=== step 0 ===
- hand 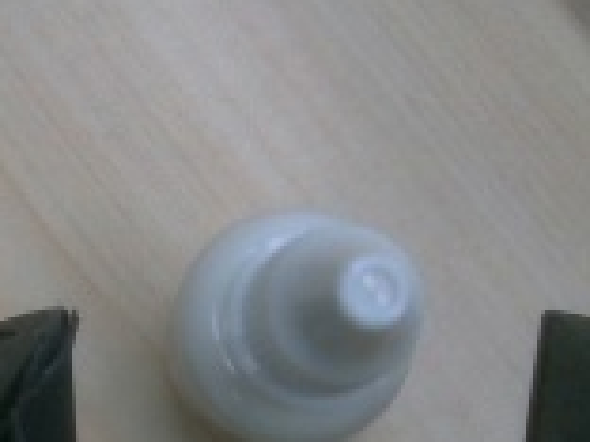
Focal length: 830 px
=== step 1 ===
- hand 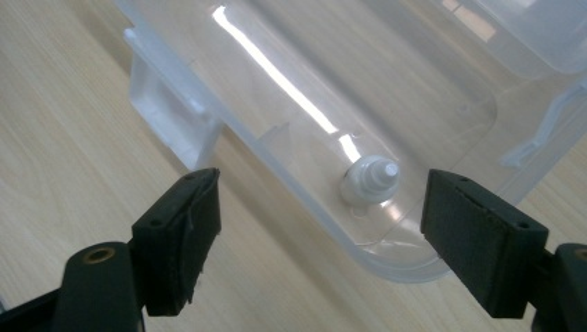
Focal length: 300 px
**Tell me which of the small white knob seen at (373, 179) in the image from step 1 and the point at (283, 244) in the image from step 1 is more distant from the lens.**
point at (283, 244) in the image from step 1

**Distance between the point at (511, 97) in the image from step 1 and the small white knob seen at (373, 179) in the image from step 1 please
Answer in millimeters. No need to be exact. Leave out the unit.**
172

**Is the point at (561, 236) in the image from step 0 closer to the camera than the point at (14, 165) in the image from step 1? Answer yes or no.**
yes

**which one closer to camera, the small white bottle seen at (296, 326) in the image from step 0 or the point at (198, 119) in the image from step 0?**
small white bottle seen at (296, 326) in the image from step 0

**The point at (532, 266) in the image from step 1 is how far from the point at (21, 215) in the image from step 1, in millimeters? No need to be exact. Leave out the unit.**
318

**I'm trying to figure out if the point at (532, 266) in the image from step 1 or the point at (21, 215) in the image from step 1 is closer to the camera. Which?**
point at (532, 266) in the image from step 1

